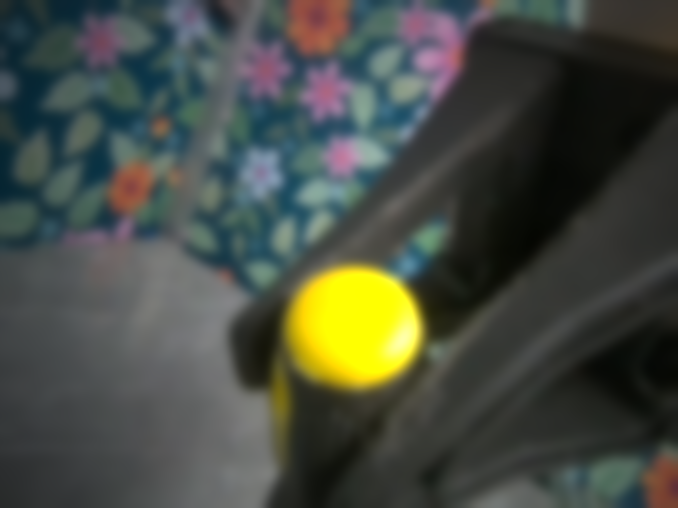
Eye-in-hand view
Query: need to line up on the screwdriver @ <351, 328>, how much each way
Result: 0.1 cm left / 4.7 cm up.
